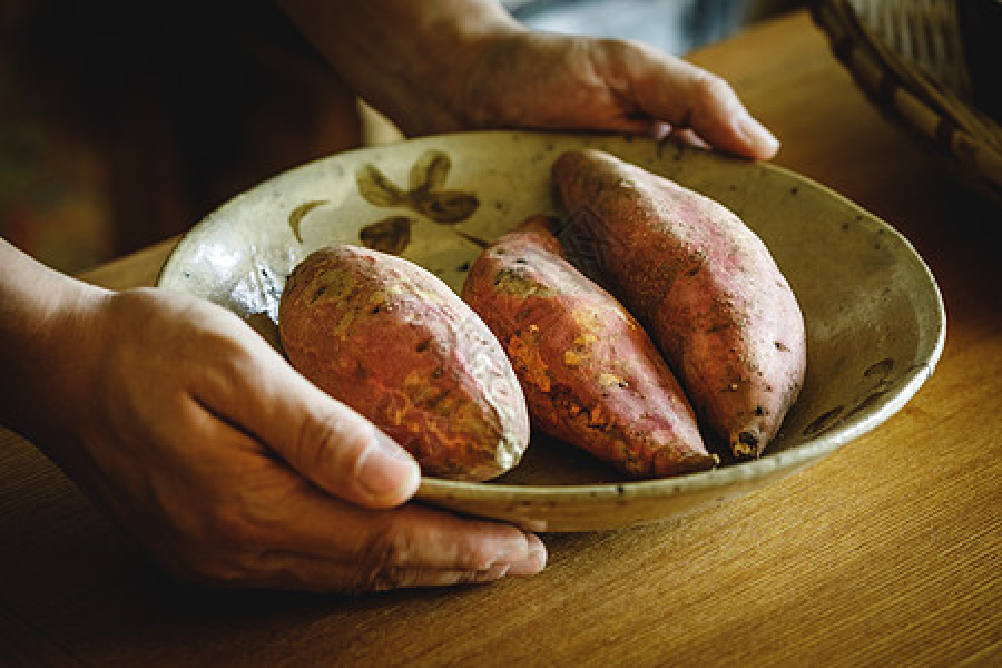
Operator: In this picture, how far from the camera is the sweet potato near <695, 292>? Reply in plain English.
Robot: About 51.5cm.
